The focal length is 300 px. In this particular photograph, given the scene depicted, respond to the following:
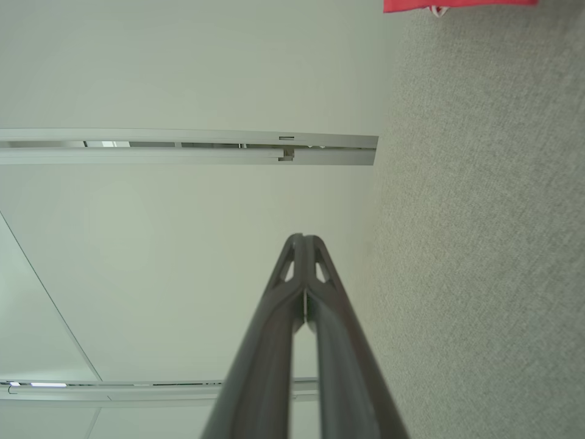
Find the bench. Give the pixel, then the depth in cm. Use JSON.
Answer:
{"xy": [544, 244], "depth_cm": 14.8}

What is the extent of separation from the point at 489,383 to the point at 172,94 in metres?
0.49

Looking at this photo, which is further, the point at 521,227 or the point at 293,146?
the point at 293,146

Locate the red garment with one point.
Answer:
(464, 2)

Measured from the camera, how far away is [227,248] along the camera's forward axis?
58.2cm

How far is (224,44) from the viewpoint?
1.388ft

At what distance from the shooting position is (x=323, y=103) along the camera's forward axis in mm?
473

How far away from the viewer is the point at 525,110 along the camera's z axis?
0.16 meters

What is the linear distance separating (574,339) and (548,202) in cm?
6.4

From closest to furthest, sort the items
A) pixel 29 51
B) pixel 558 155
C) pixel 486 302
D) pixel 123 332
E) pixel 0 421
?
pixel 558 155, pixel 486 302, pixel 29 51, pixel 123 332, pixel 0 421

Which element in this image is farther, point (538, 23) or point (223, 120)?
point (223, 120)

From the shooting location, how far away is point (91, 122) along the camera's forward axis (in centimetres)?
46.0

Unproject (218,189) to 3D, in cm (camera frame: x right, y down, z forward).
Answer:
(-12.8, -5.1, 52.4)

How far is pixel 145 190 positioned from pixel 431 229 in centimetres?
45.8

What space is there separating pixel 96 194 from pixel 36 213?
0.14m

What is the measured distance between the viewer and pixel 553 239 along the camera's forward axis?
0.14 metres

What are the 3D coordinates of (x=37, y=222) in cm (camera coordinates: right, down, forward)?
(-48.0, 0.5, 55.9)

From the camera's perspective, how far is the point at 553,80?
14.0 centimetres

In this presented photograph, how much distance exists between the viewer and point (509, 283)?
170mm
